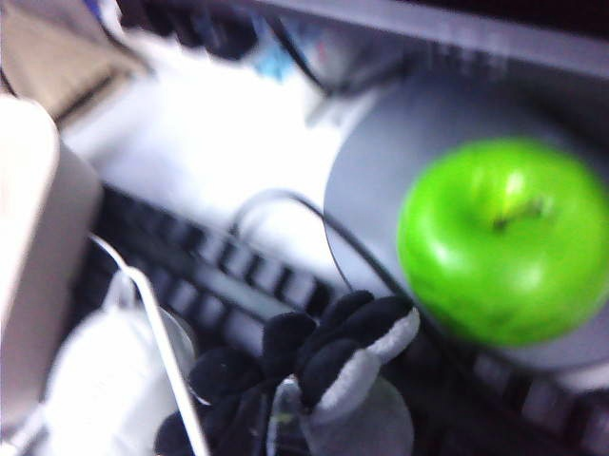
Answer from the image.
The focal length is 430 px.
**Question:** Can you see whether the spot at (81, 268) or the spot at (64, 359) is farther from the camera?
**Answer:** The spot at (81, 268)

**Question:** What's the depth to the spot at (311, 49)? Round it. Write numbers in words.
**Answer:** Thirty centimetres

**Question:** Distance from the spot at (64, 359) to the spot at (375, 177)? Round it. Write numbers in words.
**Answer:** Eighteen centimetres

**Question:** Of the spot at (259, 154) and the spot at (575, 180), which sits deeper in the scene?
**Answer:** The spot at (259, 154)

**Question:** Give me the depth of the spot at (546, 21). Round it. Write numbers in words.
**Answer:** Ten centimetres

**Question:** Estimate the distance from the camera to the spot at (375, 177). Round it. Write numbers in words.
**Answer:** Twenty-six centimetres

